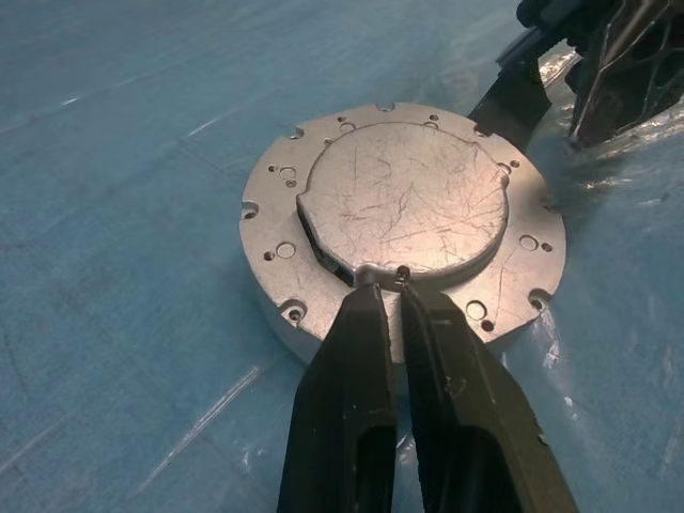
1. Judging by the image, how wide do you think the scratched raised lid is? [cm] Round it.
6
